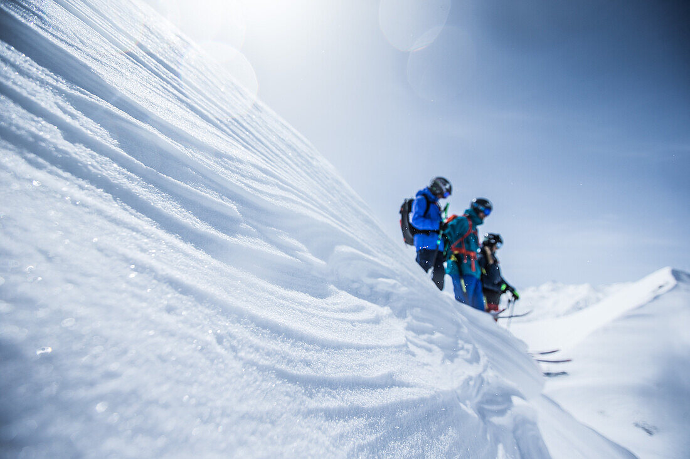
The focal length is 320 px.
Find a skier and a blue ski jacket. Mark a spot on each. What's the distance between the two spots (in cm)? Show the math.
Skier: at (429, 226), depth ≈ 351.2 cm
Blue ski jacket: at (426, 220), depth ≈ 351.1 cm
Offset in the image plane ≈ 7.7 cm
Depth offset = 351.2 − 351.1 = 0.1 cm
Distance = √(offset in the image plane² + depth offset²) = √(7.7² + 0.1²) = 7.7 cm
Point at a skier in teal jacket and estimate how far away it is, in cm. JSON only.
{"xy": [467, 253], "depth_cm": 378.7}
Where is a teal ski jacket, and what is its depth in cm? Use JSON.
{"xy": [463, 245], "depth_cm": 381.7}
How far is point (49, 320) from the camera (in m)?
0.967
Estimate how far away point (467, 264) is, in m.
3.773
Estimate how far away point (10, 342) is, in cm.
93.1
